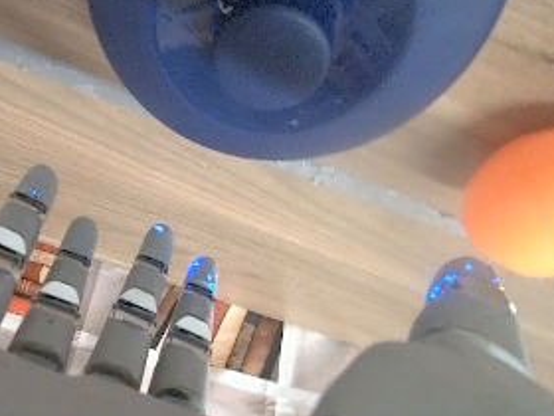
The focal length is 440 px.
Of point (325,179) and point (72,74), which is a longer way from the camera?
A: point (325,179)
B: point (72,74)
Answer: A
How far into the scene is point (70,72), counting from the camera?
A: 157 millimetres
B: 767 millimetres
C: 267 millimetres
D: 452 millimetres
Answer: C
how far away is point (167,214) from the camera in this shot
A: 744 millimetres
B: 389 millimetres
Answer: B
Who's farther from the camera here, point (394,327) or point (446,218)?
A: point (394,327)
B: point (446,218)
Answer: A
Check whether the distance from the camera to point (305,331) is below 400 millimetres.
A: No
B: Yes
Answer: A
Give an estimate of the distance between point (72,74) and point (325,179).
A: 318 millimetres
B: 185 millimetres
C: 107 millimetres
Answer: B
